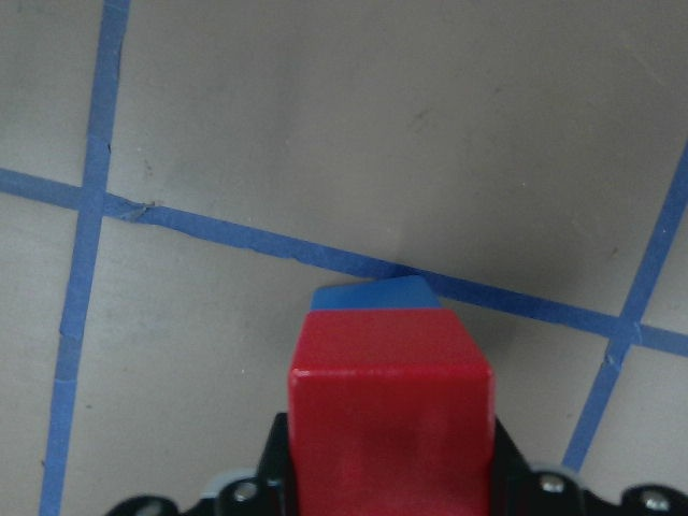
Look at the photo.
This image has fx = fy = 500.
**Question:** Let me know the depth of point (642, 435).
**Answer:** 0.234 metres.

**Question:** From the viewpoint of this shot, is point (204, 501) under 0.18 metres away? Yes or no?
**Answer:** Yes.

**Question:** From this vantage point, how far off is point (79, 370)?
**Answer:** 0.225 metres.

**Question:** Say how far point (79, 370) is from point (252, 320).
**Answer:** 0.083 metres.

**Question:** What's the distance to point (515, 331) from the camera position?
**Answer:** 0.221 metres.

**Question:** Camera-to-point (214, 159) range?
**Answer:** 0.204 metres.

